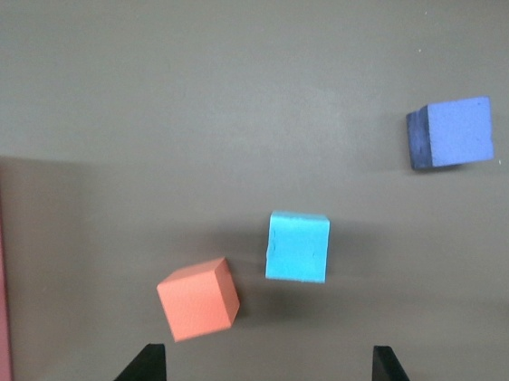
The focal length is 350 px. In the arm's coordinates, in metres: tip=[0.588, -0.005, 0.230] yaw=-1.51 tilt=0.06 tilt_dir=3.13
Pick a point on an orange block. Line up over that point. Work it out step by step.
Orange block: at (197, 296)
Where the gripper would land: (283, 257)
Gap right in the picture ≈ -0.084 m
Gap up in the picture ≈ -0.038 m
Picture right, in the arm's axes = (cos(yaw), sin(yaw)) = (cos(-1.51), sin(-1.51)) = (0.061, -0.998)
Picture up, in the arm's axes = (-sin(yaw), cos(yaw)) = (0.998, 0.061)
Move = gap right × picture right + gap up × picture up = -0.084 × (0.061, -0.998) + (-0.038) × (0.998, 0.061) = (-0.043, 0.082) m
New position = tip + move = (0.588, -0.005) + (-0.043, 0.082) = (0.545, 0.077) m
Distance to move = √((-0.043)² + 0.082²) = 0.093 m
Lined up to begin with (within 0.02 m)? 0.093 ≥ 0.02, so no
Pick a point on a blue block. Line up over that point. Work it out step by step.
Blue block: at (296, 253)
Where the gripper would land: (283, 257)
Gap right in the picture ≈ 0.013 m
Gap up in the picture ≈ 0.003 m
Picture right, in the arm's axes = (cos(yaw), sin(yaw)) = (cos(-1.51), sin(-1.51)) = (0.061, -0.998)
Picture up, in the arm's axes = (-sin(yaw), cos(yaw)) = (0.998, 0.061)
Move = gap right × picture right + gap up × picture up = 0.013 × (0.061, -0.998) + 0.003 × (0.998, 0.061) = (0.004, -0.013) m
New position = tip + move = (0.588, -0.005) + (0.004, -0.013) = (0.592, -0.018) m
Distance to move = √(0.004² + (-0.013)²) = 0.014 m
Lined up to begin with (within 0.02 m)? 0.014 < 0.02, so yes
